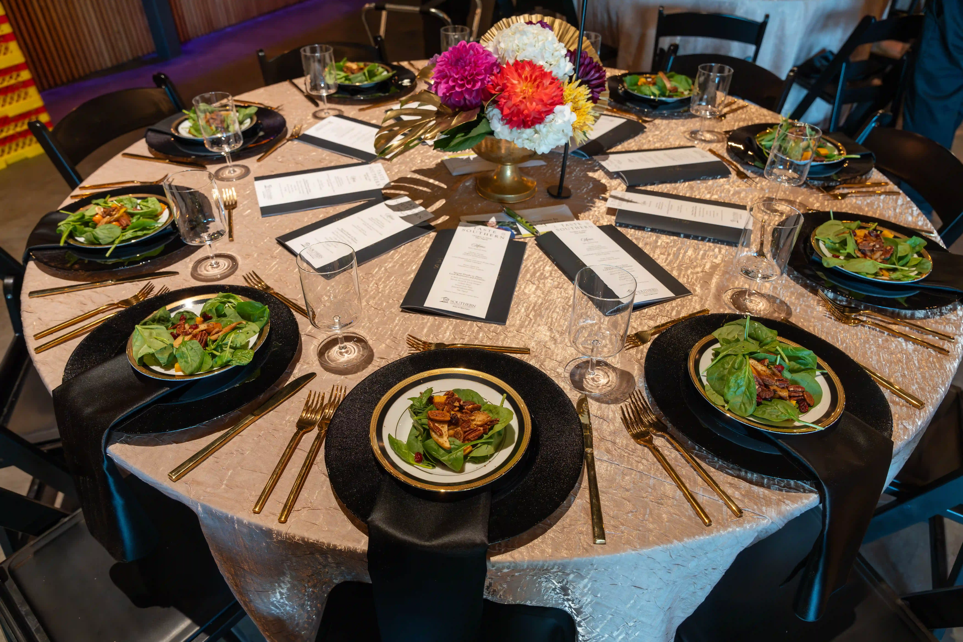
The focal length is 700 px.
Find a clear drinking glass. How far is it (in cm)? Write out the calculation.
Position in the image: (599, 325)
Endpoints: (588, 394), (608, 266)
Apparent span = sqrt((608 - 588)**2 + (394 - 266)**2) = 130 px
Real span ~ 17.8 cm
Depth = focal length * real span / apparent span = 700 * 17.8 / 130 = 95.8 cm
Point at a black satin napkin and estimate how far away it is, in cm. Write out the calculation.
Position in the image: (841, 501)
Endpoints: (818, 619), (852, 415)
Apparent span = sqrt((852 - 818)**2 + (619 - 415)**2) = 207 px
Real span ~ 24.9 cm
Depth = focal length * real span / apparent span = 700 * 24.9 / 207 = 84.2 cm
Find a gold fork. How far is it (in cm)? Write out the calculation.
Position in the image: (314, 449)
Endpoints: (281, 523), (341, 386)
Apparent span = sqrt((341 - 281)**2 + (523 - 386)**2) = 150 px
Real span ~ 19.3 cm
Depth = focal length * real span / apparent span = 700 * 19.3 / 150 = 90.1 cm
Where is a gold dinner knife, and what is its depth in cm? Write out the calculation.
Position in the image: (590, 470)
Endpoints: (583, 395), (600, 543)
Apparent span = sqrt((600 - 583)**2 + (543 - 395)**2) = 149 px
Real span ~ 17.9 cm
Depth = focal length * real span / apparent span = 700 * 17.9 / 149 = 84.1 cm
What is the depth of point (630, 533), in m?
0.791
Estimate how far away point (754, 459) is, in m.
0.857
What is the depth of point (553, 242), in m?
1.254
